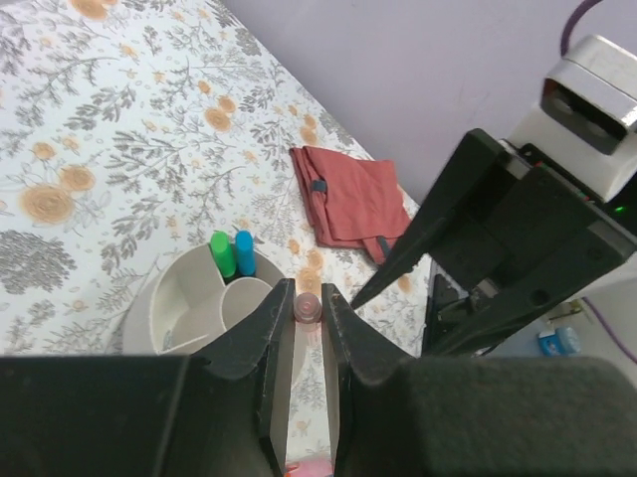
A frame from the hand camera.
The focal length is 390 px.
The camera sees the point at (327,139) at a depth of 715 millimetres.
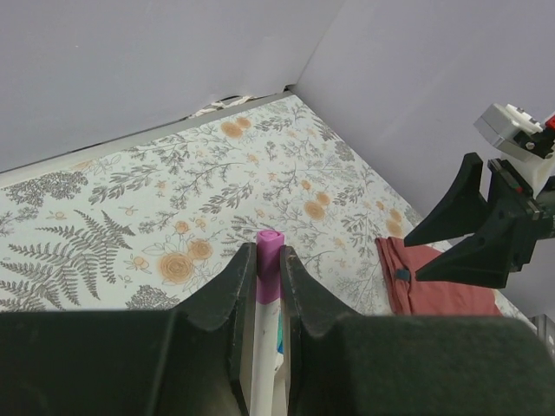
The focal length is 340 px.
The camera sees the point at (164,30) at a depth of 421 millimetres.
